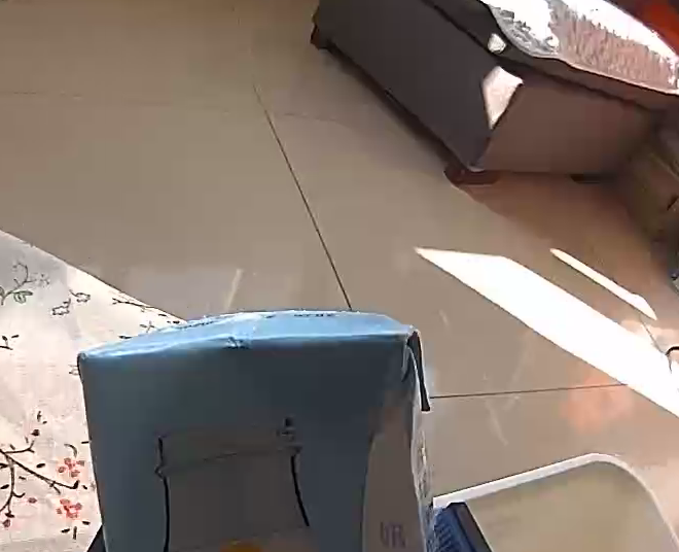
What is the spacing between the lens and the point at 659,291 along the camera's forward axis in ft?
3.699

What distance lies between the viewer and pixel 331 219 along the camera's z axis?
0.878m

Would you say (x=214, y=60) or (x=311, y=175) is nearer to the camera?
(x=311, y=175)

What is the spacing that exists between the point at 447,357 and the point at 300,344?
68.9cm

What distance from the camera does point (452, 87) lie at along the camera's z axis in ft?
3.440

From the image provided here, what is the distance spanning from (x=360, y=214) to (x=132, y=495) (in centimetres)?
84.0

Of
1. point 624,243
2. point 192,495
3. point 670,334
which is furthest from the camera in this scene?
point 624,243

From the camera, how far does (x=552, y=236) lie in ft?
3.602

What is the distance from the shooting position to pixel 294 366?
0.088m

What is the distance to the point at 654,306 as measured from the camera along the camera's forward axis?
1078 millimetres

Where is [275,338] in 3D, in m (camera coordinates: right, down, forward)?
(-0.009, 0.009, 0.089)

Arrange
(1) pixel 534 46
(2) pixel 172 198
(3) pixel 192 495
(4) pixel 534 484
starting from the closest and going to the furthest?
(3) pixel 192 495
(4) pixel 534 484
(2) pixel 172 198
(1) pixel 534 46

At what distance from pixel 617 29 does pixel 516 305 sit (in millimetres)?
544

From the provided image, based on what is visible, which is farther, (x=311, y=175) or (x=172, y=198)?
(x=311, y=175)

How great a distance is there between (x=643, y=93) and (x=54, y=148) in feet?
3.391

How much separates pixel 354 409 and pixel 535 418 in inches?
28.00

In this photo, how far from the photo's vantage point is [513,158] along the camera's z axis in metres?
1.094

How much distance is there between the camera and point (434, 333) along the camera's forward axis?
0.781m

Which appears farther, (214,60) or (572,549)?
(214,60)

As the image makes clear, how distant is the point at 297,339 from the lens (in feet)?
0.293

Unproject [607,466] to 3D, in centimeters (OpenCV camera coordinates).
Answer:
(16.2, 10.8, 34.3)

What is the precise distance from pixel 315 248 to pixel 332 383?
73.3cm

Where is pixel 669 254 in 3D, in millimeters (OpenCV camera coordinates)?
(717, -66, 1253)
